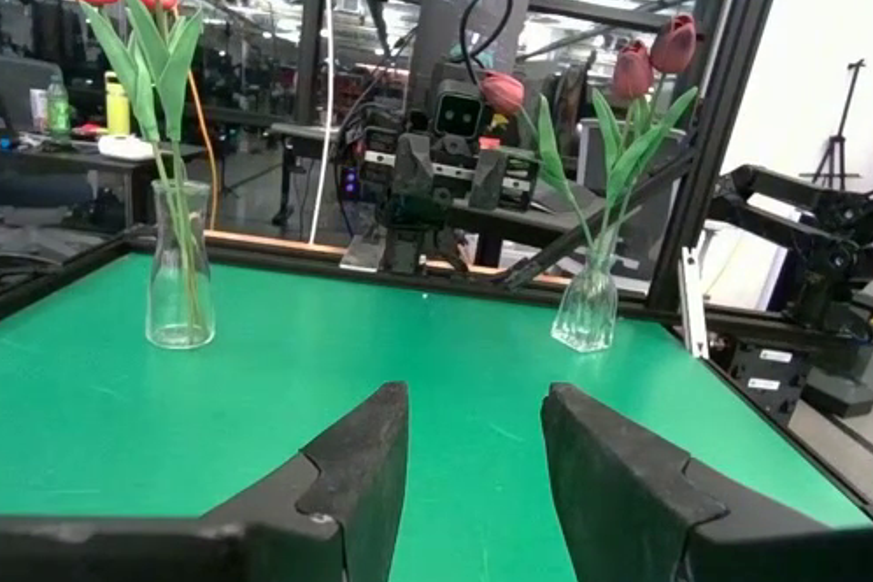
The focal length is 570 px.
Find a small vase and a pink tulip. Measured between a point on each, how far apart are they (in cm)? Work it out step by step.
Small vase: pixel (179, 312), depth ≈ 52.2 cm
Pink tulip: pixel (630, 85), depth ≈ 46.7 cm
Difference across the image ≈ 43.9 cm
Depth difference = 52.2 - 46.7 = 5.5 cm
Distance = √(difference across the image² + depth difference²) = √(43.9² + 5.5²) = 44.2 cm
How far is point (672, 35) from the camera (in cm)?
42.8
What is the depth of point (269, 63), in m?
3.341
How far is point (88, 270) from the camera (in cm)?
66.9
